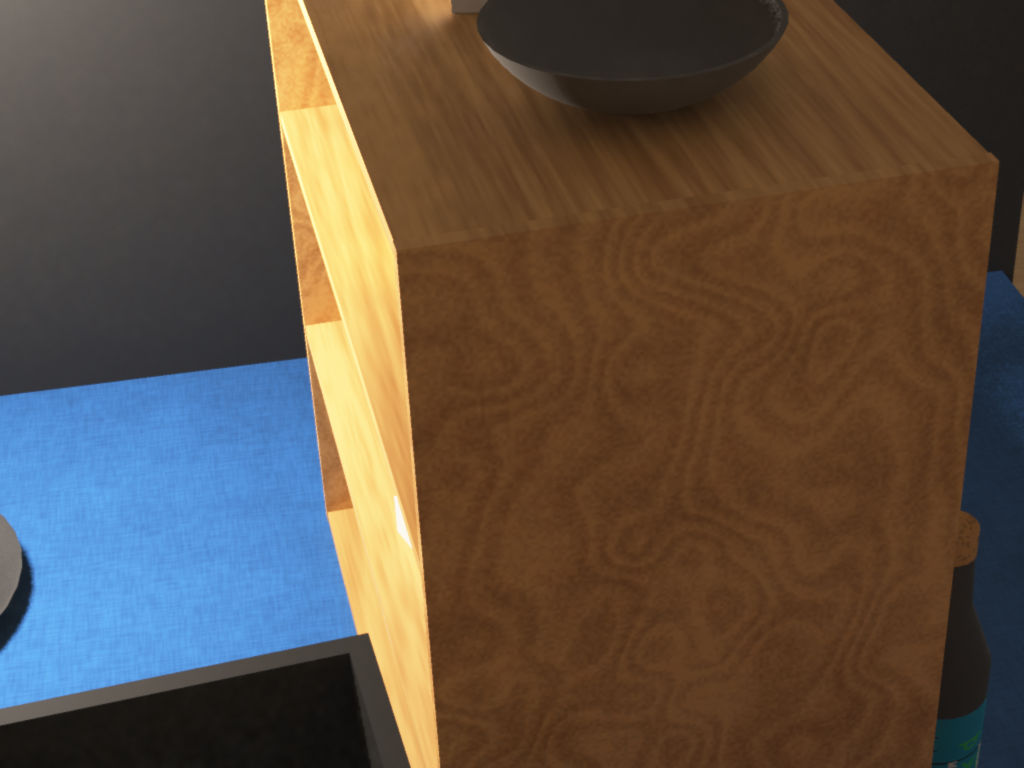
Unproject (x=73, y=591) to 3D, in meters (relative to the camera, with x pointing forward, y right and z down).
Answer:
(1.382, -0.322, 0.152)

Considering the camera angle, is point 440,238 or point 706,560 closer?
point 440,238

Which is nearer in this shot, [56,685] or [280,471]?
[56,685]

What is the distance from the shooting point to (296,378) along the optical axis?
1.611 metres

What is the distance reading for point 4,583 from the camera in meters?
1.361

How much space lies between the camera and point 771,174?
2.581 feet

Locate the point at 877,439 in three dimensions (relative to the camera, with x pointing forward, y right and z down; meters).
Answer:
(0.853, 0.165, 0.025)

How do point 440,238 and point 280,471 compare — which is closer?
point 440,238

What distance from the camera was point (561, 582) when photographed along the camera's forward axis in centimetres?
85.5

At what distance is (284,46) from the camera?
1.229 meters

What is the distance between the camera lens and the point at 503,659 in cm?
87.2

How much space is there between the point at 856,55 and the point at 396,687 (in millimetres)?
578

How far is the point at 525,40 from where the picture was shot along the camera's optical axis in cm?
87.9

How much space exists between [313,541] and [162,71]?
38.8cm

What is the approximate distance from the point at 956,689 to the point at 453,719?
328 mm

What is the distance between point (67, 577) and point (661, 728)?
0.624m

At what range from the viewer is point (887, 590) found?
0.905 m
